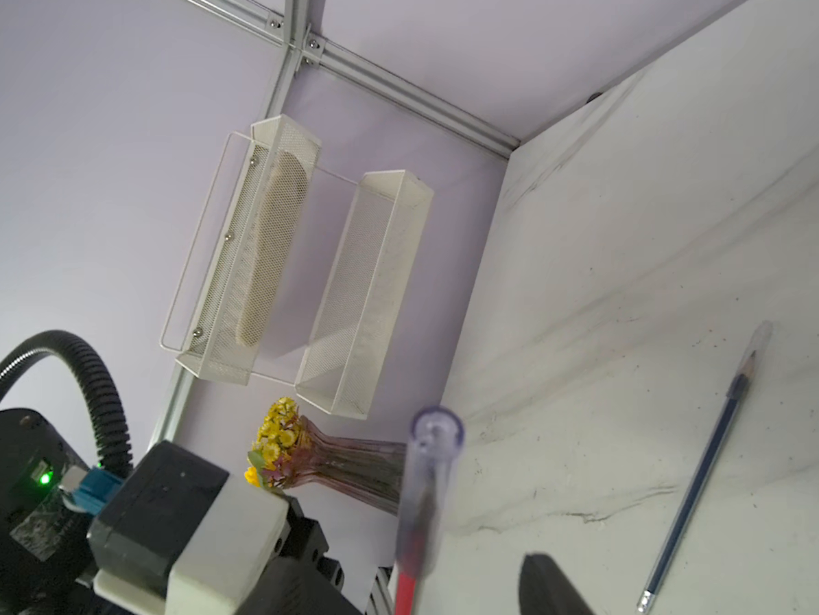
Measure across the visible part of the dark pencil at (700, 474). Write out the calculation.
Real size ~ 20.5 cm
Edge pixels: (639, 613), (768, 321)
Size in the image = sqrt((768 - 639)**2 + (613 - 321)**2) = 319 px
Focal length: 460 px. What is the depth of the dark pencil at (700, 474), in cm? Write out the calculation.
Depth = focal length * real size / size in the image = 460 * 20.5 / 319 = 29.6 cm
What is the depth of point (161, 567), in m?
0.12
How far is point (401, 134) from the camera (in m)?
0.79
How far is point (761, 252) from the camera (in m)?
0.32
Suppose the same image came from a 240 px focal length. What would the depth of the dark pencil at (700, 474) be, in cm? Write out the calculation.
Depth = focal length * real size / size in the image = 240 * 20.5 / 319 = 15.4 cm
